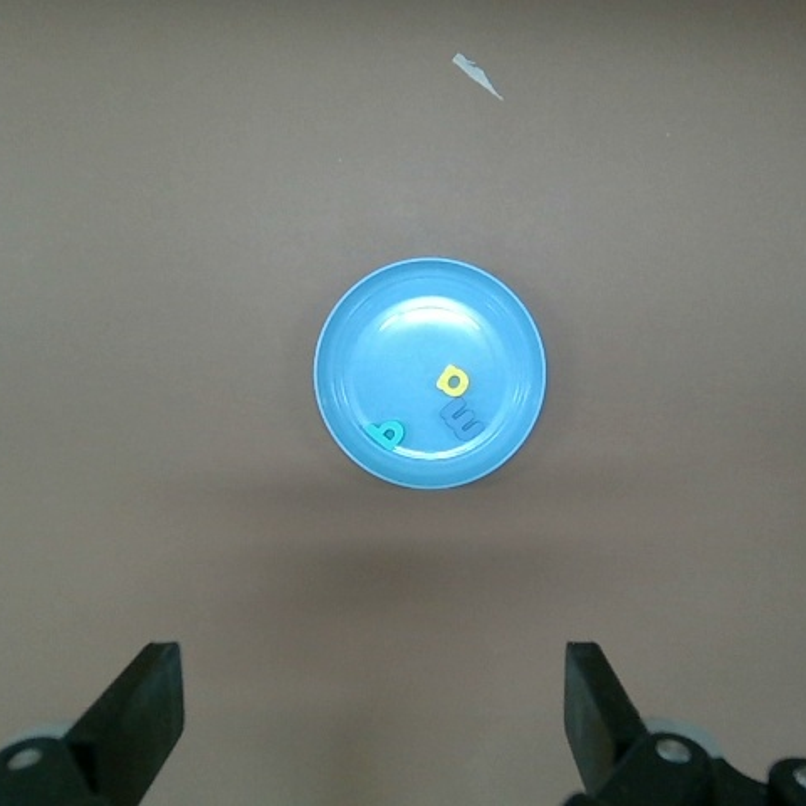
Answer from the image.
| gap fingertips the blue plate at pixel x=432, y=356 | 42 centimeters |
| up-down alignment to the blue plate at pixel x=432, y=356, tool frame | up 7 centimeters |
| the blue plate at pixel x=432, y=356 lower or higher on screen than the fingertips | higher |
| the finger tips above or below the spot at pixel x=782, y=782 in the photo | above |
